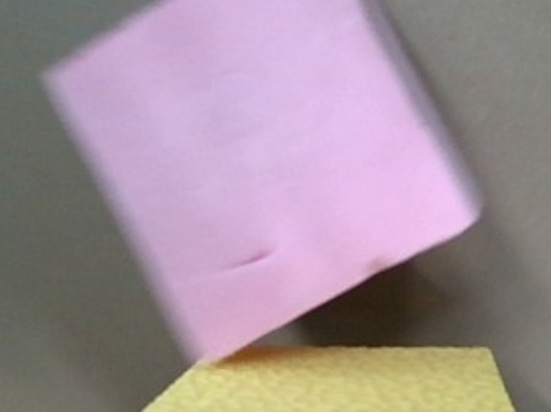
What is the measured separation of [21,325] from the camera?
0.234 m

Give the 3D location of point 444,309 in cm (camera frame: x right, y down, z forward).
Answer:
(4.4, 2.7, 20.0)

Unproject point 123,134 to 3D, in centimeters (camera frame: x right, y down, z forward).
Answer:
(-2.9, -1.4, 16.1)

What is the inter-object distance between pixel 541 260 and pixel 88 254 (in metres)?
0.123

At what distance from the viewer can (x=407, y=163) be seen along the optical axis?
146 millimetres

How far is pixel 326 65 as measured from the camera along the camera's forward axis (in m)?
0.149

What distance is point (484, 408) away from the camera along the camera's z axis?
12.3 centimetres

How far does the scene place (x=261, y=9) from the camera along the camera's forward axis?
0.152 metres

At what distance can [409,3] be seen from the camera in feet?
0.655

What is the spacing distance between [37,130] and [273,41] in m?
0.101

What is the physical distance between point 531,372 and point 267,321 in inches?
3.15

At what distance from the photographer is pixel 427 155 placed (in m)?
0.145

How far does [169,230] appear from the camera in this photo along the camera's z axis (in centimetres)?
16.0

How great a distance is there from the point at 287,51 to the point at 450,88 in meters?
0.062

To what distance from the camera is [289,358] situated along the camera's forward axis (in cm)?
16.3

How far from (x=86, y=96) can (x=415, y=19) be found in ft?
0.277

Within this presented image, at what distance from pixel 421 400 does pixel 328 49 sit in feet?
0.218

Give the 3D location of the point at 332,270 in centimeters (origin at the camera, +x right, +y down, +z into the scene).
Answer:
(1.1, 1.3, 15.1)
